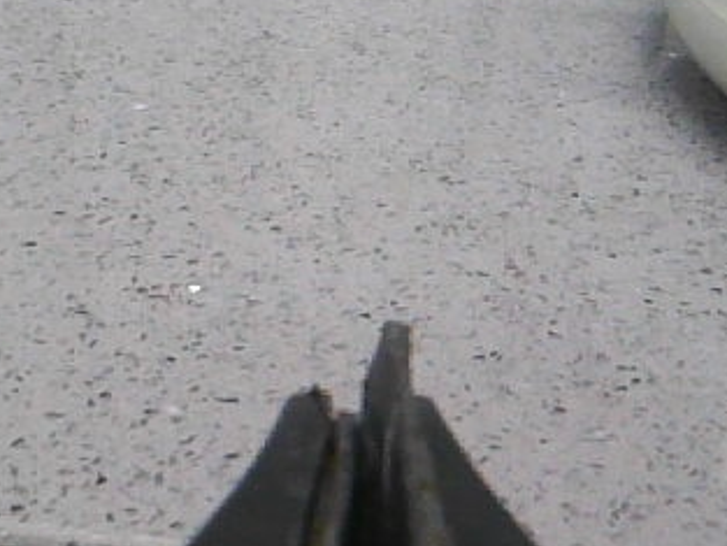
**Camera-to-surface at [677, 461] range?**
8.3 in.

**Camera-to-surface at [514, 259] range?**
10.4 in.

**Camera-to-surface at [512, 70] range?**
13.9 in.

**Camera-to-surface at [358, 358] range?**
9.0 in.

